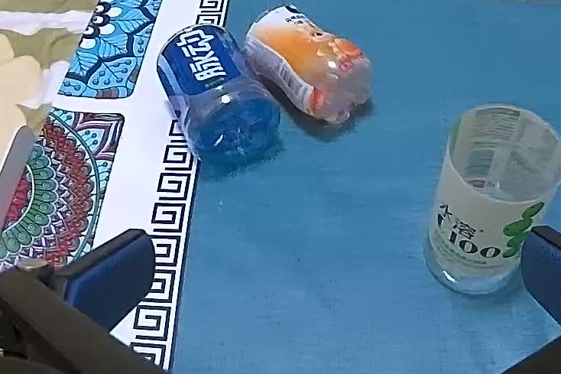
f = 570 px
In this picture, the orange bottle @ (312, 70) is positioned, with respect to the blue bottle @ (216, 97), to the right.
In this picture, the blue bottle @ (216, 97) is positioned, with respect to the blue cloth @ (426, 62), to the left.
